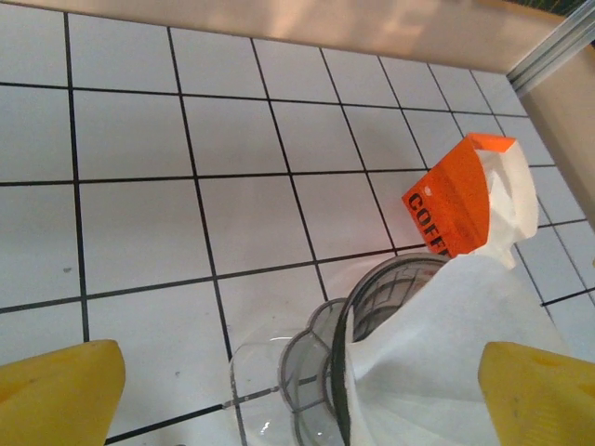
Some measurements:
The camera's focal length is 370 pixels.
Q: How far away from the viewer does the point at 465,287 sit? Give it in cm. Format: JSON
A: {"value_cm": 15.5}
Q: Can you tell me which is farther away, the point at 316,400 or the point at 184,156? Format: JSON
A: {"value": "point at 184,156"}
Q: The point at 228,55 or the point at 382,34: which one is nearer the camera? Format: JSON
A: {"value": "point at 228,55"}
Q: Could you tell me how far apart the point at 221,332 and the point at 382,34 really are? Give it in cm. Format: JSON
A: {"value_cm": 46.1}
Q: Less than 10 centimeters from the camera: is that where the point at 221,332 is? Format: JSON
A: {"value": false}
Q: The point at 238,350 — depth? Give it in cm. Format: JSON
A: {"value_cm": 29.9}
